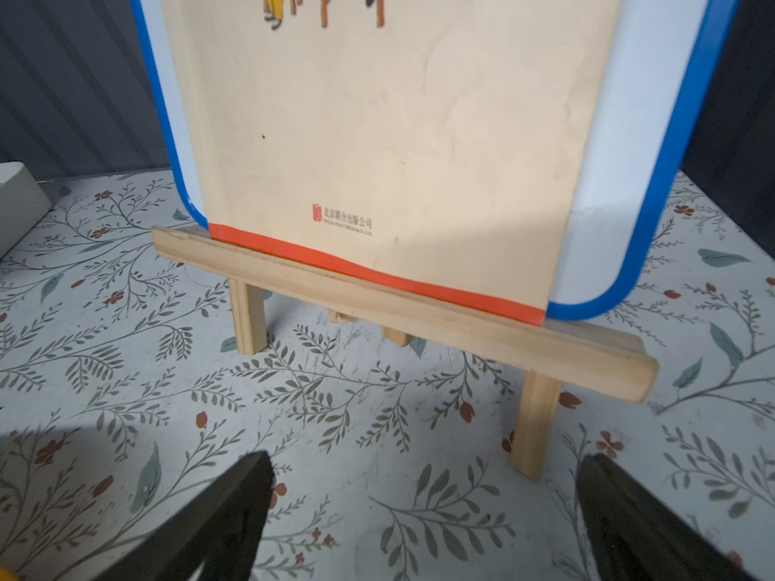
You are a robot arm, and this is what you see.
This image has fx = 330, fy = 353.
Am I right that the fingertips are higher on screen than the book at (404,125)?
no
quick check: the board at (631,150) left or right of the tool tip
right
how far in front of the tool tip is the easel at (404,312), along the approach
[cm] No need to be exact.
5 centimeters
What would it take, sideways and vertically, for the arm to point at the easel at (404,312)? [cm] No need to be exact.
left 1 centimeter, then up 2 centimeters
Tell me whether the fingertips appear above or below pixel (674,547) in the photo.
above
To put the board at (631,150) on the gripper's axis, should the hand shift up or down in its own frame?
up
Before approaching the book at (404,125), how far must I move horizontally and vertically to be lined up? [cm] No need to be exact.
left 1 centimeter, then up 8 centimeters
